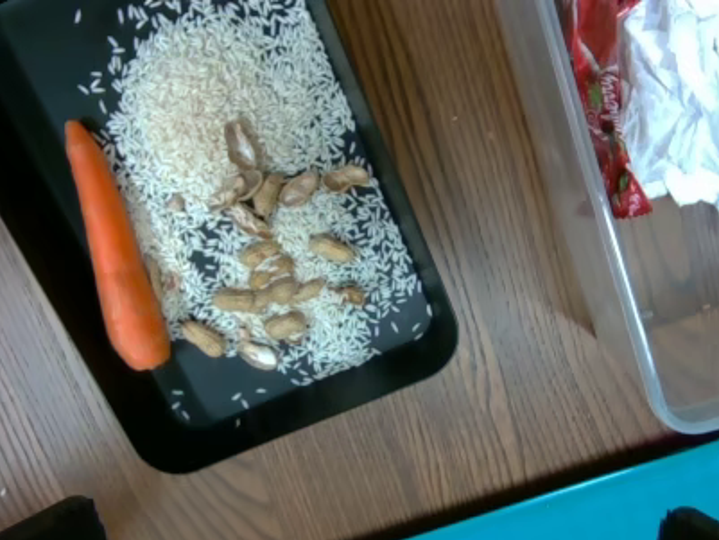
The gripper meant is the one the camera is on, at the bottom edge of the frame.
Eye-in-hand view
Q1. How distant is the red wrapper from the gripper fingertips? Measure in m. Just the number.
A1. 0.266

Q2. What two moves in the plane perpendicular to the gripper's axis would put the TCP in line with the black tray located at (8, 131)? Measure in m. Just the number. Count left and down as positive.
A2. [0.196, -0.030]

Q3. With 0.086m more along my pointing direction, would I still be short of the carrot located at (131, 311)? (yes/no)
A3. yes

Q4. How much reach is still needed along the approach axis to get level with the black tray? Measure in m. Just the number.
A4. 0.243

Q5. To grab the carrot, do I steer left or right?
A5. left

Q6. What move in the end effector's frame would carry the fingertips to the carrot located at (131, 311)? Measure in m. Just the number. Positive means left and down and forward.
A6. [0.133, 0.057, 0.209]

